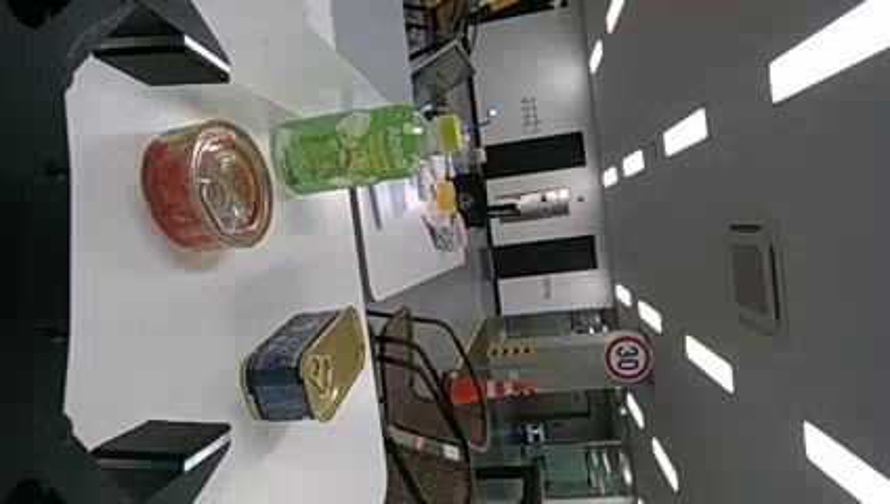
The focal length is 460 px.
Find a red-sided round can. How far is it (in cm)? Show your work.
Location: (204, 173)
Opposite edges: (193, 128), (221, 246)
Span in the image = √((221 − 193)² + (246 − 128)²) = 121 px
Real span ≈ 6.6 cm
Depth = focal length × real span / span in the image = 460 × 6.6 / 121 = 25.1 cm
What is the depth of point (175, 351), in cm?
24.8
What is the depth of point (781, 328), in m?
3.040
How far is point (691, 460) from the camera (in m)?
4.881
